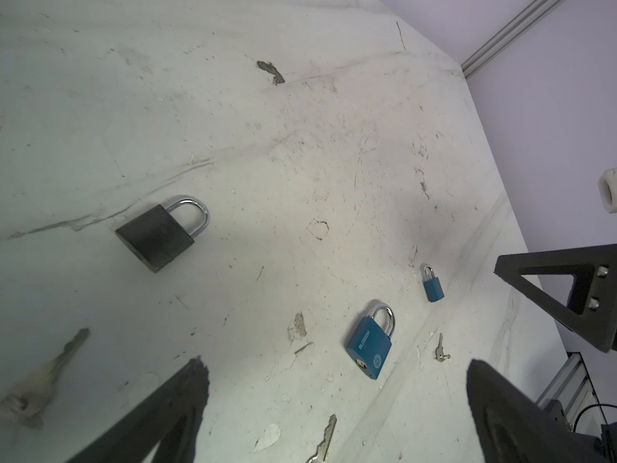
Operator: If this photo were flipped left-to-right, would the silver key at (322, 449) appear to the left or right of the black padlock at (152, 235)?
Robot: Left.
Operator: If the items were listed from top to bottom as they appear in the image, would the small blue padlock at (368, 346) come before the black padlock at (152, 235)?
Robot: No.
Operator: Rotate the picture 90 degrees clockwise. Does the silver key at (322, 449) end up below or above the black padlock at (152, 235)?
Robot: Below.
